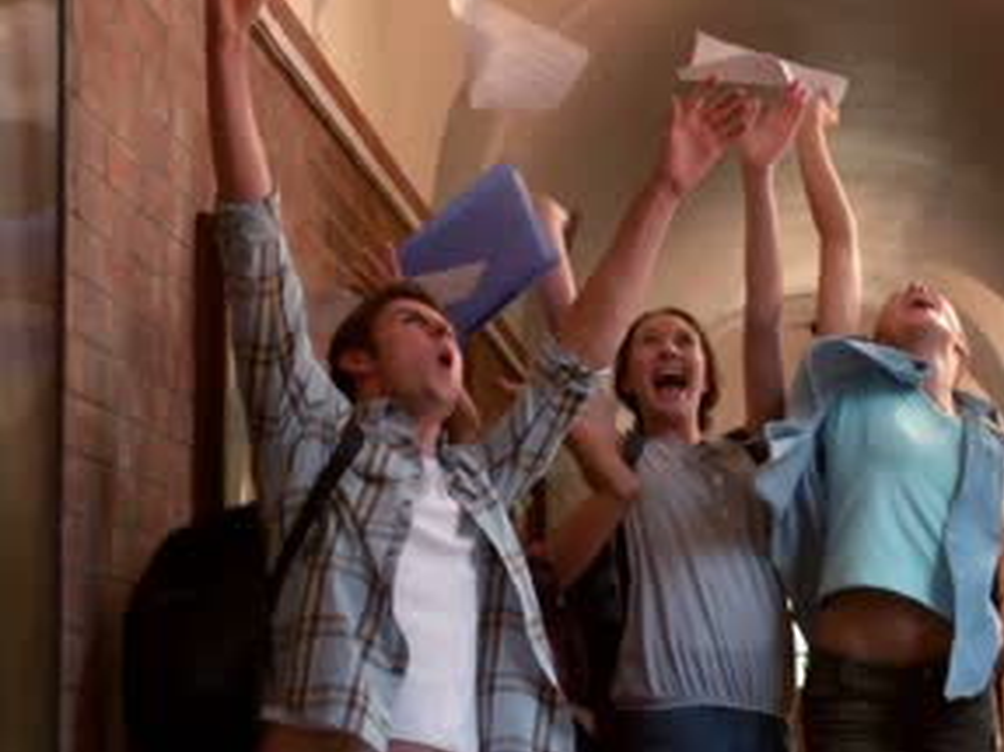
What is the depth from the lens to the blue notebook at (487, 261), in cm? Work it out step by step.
Opposite edges: (404, 277), (522, 178)
True size across the line of sight ≈ 28.5 cm
Apparent size = √((522 − 404)² + (277 − 178)²) = 154 px
Focal length ≈ 2620 px
Depth = focal length × true size ÷ apparent size = 2620 × 28.5 ÷ 154 = 484.9 cm
